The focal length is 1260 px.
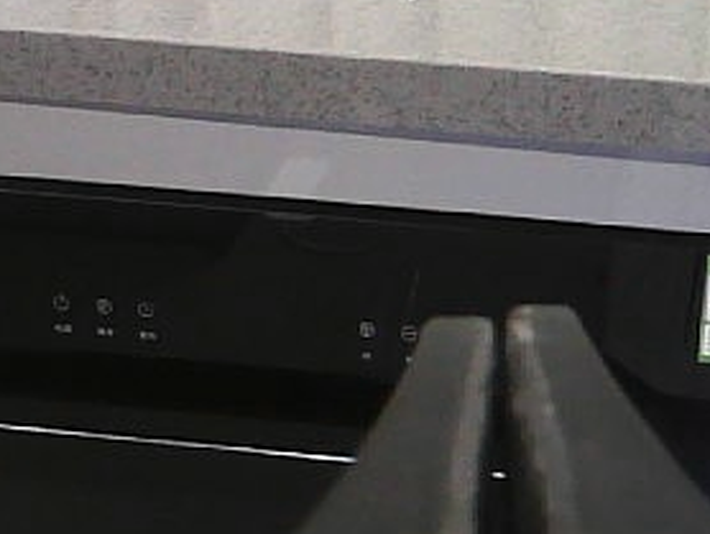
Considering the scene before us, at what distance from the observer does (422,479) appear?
90 mm

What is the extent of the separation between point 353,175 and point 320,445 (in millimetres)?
162

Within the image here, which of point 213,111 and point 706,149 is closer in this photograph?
point 706,149

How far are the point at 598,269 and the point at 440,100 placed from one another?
0.128 meters

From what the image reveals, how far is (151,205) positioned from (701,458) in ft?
1.097

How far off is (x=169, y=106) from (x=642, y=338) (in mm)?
282

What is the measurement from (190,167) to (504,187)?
0.556ft

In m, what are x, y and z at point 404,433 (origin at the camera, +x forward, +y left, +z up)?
(0.097, -0.004, -0.012)

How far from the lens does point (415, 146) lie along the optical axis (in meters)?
0.666

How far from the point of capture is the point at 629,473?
0.089 meters

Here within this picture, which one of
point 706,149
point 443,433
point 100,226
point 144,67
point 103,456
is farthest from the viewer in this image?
point 103,456

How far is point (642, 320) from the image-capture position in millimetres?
689

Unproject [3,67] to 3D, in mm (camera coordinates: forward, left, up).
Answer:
(690, 184, 106)

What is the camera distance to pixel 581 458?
0.300 ft

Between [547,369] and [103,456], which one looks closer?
[547,369]

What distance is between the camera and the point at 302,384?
0.750m

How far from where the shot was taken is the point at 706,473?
0.725m

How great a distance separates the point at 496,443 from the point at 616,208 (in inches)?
22.42

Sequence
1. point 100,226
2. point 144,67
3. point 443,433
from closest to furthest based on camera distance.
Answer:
point 443,433, point 144,67, point 100,226

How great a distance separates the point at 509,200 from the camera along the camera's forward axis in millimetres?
671

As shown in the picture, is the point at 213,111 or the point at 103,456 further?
the point at 103,456

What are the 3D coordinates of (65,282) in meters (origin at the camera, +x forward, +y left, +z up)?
(0.747, 0.161, -0.007)

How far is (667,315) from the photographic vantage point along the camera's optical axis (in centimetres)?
68.5
